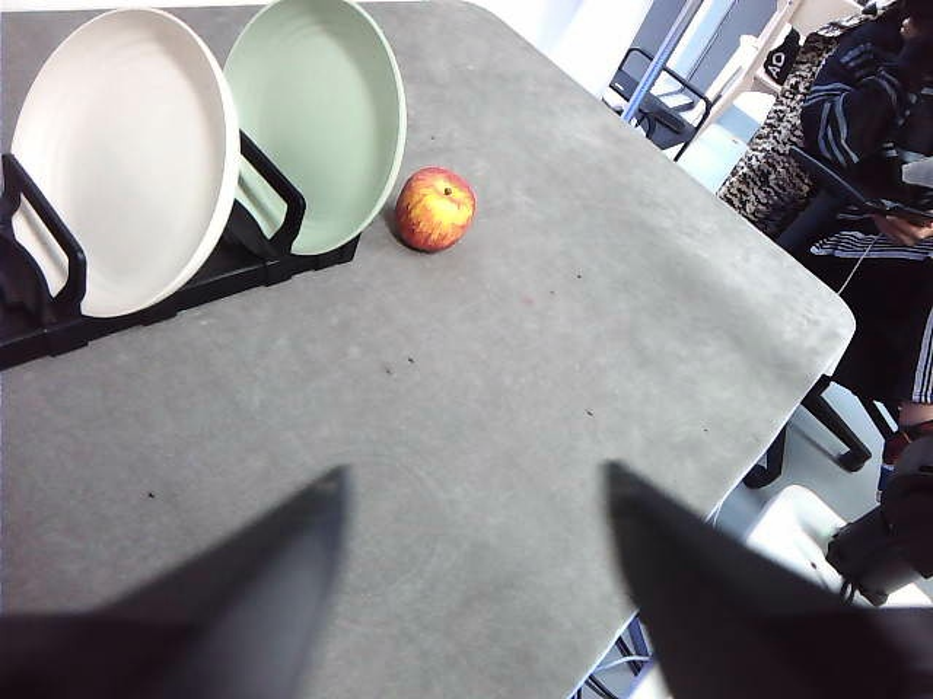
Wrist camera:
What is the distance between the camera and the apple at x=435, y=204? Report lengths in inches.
That's 23.4 inches.
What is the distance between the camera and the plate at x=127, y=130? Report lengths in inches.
That's 17.8 inches.
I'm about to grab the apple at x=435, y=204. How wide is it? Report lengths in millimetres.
I'd say 69 millimetres.
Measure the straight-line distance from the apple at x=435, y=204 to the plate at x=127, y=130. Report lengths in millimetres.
They're about 246 millimetres apart.
